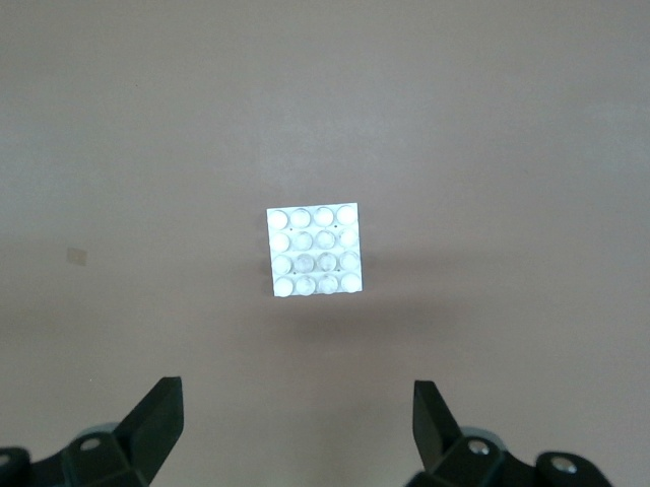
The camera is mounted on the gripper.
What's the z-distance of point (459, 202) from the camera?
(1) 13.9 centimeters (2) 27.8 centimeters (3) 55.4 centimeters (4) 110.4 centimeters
(3) 55.4 centimeters
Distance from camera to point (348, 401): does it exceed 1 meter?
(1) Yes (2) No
(2) No
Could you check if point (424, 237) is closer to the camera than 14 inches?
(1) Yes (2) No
(2) No
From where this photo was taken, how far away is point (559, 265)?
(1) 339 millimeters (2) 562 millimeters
(2) 562 millimeters
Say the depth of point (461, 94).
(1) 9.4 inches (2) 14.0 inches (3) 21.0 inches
(3) 21.0 inches
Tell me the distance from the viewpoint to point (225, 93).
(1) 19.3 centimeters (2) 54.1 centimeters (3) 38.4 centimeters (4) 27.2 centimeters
(2) 54.1 centimeters
